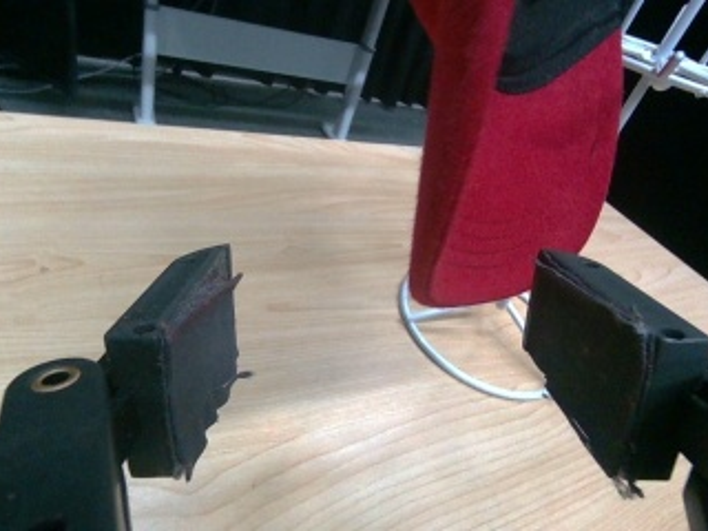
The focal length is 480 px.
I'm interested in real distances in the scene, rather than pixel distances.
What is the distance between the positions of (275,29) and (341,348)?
1542 mm

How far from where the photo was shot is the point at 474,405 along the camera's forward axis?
11.90 inches

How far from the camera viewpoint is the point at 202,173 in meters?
0.405

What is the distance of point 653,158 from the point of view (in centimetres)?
117.9

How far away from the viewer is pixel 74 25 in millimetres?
1268

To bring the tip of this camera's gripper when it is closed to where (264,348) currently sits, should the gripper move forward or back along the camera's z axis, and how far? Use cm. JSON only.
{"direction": "forward", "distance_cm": 17.0}

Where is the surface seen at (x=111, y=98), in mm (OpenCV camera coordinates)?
(-864, -595, 1675)

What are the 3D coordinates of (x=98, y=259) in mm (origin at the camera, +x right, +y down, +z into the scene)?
(-160, -3, 295)

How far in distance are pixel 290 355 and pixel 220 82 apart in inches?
78.79

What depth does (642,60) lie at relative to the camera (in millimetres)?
236

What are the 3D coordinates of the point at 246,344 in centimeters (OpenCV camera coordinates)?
(-6.4, 4.6, 28.2)

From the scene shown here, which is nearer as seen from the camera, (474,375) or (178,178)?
(474,375)

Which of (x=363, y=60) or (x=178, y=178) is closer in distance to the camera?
(x=178, y=178)

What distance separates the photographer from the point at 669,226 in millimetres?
1183

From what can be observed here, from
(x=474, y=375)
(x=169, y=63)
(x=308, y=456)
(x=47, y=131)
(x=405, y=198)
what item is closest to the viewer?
(x=308, y=456)

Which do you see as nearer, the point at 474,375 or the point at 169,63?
the point at 474,375

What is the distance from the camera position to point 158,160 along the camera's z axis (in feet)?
1.313

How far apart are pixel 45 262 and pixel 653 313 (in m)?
0.310

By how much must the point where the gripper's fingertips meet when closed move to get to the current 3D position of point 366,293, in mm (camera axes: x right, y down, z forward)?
(3, 13, 239)

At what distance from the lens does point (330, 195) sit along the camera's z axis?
445 millimetres

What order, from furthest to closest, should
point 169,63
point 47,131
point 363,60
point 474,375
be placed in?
1. point 169,63
2. point 363,60
3. point 47,131
4. point 474,375

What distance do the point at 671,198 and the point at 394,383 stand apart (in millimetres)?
1163

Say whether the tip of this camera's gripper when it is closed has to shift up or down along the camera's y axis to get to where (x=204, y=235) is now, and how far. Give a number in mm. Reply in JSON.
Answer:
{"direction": "up", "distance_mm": 29}

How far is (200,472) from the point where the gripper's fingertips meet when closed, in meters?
0.156

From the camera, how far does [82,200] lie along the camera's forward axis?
333 mm

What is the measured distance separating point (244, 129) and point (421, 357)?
5.287ft

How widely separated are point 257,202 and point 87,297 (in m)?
0.163
